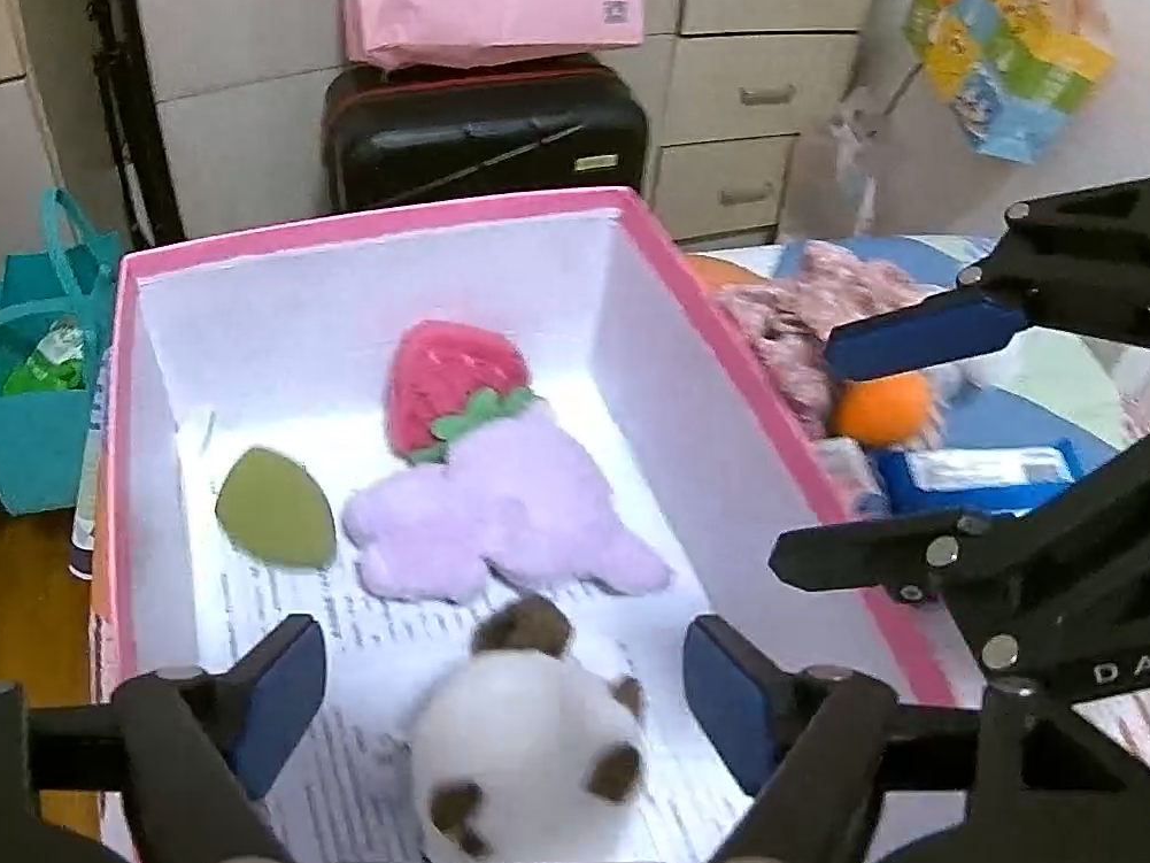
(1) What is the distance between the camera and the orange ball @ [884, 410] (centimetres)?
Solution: 37.6 cm
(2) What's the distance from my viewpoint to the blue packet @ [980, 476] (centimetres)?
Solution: 35.9 cm
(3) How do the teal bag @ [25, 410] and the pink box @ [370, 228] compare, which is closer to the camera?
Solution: the pink box
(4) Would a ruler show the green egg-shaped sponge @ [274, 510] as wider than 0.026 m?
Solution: yes
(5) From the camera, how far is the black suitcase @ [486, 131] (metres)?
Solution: 0.865 m
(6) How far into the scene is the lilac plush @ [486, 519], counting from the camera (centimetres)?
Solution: 31.9 cm
